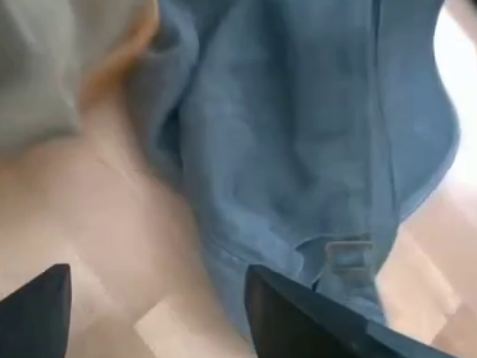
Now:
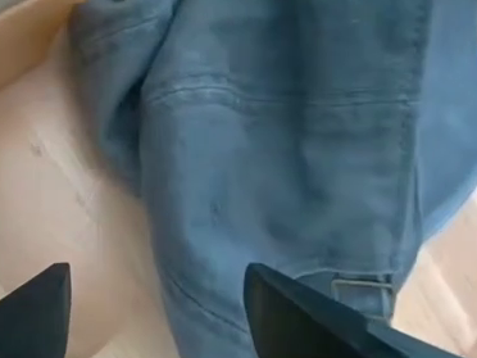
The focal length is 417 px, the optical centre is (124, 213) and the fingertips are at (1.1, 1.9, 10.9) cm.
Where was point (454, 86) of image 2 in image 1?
[415, 102]
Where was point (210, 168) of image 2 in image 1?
[232, 162]
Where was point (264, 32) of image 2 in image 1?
[263, 68]
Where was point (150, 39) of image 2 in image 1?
[184, 77]
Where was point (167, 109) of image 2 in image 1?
[198, 123]
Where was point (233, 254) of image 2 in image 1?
[252, 218]
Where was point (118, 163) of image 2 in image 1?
[163, 166]
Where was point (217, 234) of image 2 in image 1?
[239, 205]
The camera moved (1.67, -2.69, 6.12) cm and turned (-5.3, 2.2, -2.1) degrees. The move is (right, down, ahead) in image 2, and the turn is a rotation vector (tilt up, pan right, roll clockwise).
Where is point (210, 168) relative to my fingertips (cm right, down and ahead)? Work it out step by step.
Match in image 1: (232, 162)
Lens distortion: small
Corrected for the turn = (232, 162) rotated by (5.3, -2.2, 2.1) degrees = (219, 127)
Disparity in y = 127 − 168 = -41 px
Pixels from centre = 127 − 213 = -86 px
Depth = (focal length × move down − pixels from centre × move ahead) / disparity = (417 × (-2.69) − (-86) × 6.12) / (-41) = (-1121.73 − (-526.32)) / (-41) = -595.41 / (-41) = 14.5 cm
Right of the camera = (x − centre x) × depth / focal length = (210 − 124) × 14.5 / 417 = 3.0 cm
Down from the camera = (y − centre y) × depth / focal length = (168 − 213) × 14.5 / 417 = -1.6 cm
From the fingertips = (right, down, depth) − fingertips = (3.0, -1.6, 14.5) − (1.1, 1.9, 10.9) = (1.9, -3.5, 3.6) cm
Would closing now pinch that exact spot? no
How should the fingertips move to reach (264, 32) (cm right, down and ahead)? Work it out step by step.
Match in image 1: (263, 68)
Lens distortion: small
Corrected for the turn = (263, 68) rotated by (5.3, -2.2, 2.1) degrees = (256, 30)
Disparity in x = 256 − 264 = -8 px, too small to triangulate
Estimated depth ≈ 14.7 cm
Right of the camera = (x − centre x) × depth / focal length = (264 − 124) × 14.7 / 417 = 4.9 cm
Down from the camera = (y − centre y) × depth / focal length = (32 − 213) × 14.7 / 417 = -6.4 cm
From the fingertips = (right, down, depth) − fingertips = (4.9, -6.4, 14.7) − (1.1, 1.9, 10.9) = (3.8, -8.3, 3.8) cm
Would closing now pinch that exact spot? no
